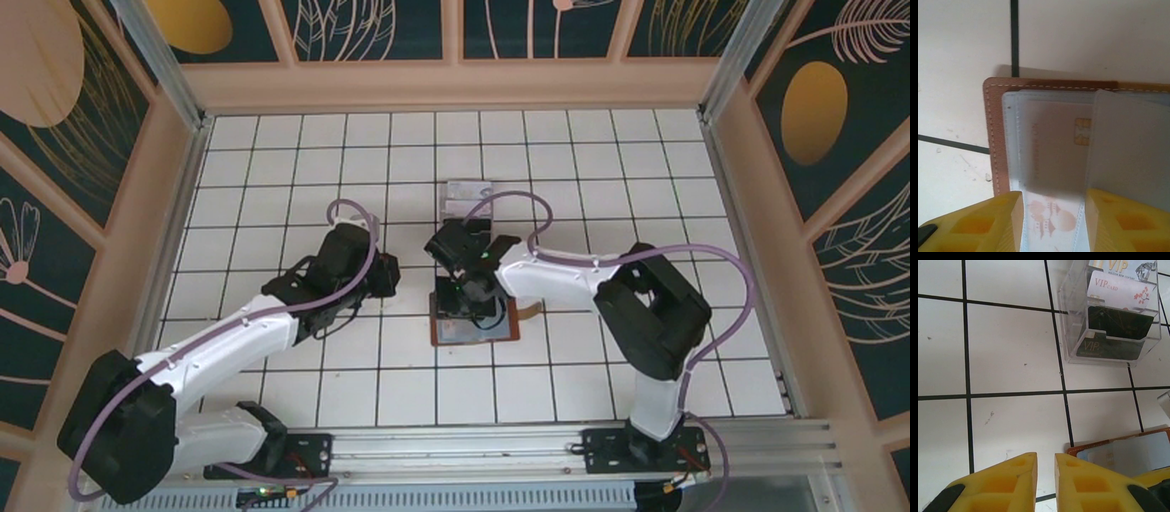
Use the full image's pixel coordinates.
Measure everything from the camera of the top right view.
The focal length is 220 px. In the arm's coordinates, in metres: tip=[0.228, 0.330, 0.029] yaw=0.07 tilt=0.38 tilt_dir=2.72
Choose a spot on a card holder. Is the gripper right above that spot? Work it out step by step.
Card holder: at (991, 141)
Where the gripper would land: (1056, 196)
Gap right in the image ≈ -0.035 m
Gap up in the image ≈ 0.020 m
Image right, in the arm's axes = (cos(yaw), sin(yaw)) = (cos(0.07), sin(0.07)) = (0.998, 0.070)
Image up, in the arm's axes = (-sin(yaw), cos(yaw)) = (-0.070, 0.998)
Move = gap right * image right + gap up * image up = -0.035 * (0.998, 0.070) + 0.020 * (-0.070, 0.998) = (-0.036, 0.018) m
Goal = tip + move = (0.228, 0.330) + (-0.036, 0.018) = (0.192, 0.348) m
Distance to move = sqrt((-0.036)^2 + 0.018^2) = 0.040 m
Lined up (within 0.02 m)? 0.040 >= 0.02, so no
